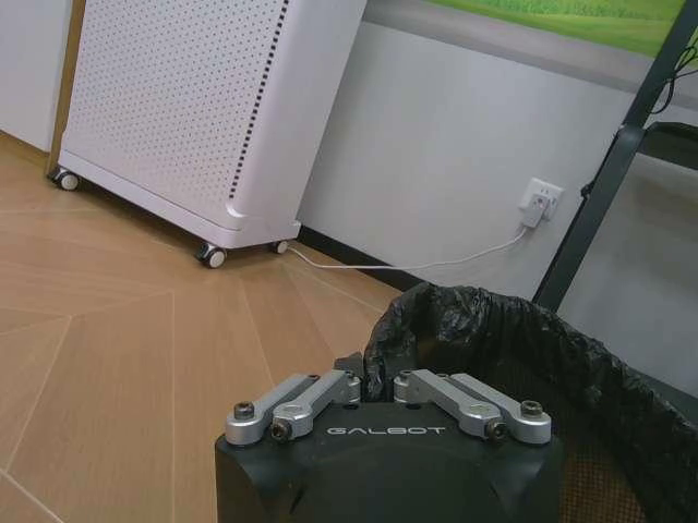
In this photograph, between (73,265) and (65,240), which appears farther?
(65,240)

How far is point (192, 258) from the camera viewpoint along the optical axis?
978mm

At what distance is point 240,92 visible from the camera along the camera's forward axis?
861 millimetres

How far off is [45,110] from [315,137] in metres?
0.672

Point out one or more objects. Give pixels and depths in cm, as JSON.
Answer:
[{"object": "wall socket", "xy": [540, 202], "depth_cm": 110.1}]

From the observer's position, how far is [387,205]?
128.0 centimetres

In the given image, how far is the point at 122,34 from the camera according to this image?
952mm

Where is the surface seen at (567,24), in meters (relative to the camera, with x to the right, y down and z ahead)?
(0.532, -0.598, 1.045)

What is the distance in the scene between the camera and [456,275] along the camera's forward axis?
123.2 cm

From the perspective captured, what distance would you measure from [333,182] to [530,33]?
2.161 feet

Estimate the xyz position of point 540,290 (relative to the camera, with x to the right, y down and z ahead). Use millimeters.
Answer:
(425, 51, 961)

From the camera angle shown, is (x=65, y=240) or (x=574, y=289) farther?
(x=574, y=289)

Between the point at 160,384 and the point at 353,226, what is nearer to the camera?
the point at 160,384

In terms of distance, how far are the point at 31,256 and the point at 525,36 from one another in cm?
119.8

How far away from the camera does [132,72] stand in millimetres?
957

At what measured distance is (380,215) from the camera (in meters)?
1.293

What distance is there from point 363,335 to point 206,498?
0.532 metres

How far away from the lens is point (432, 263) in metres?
1.253
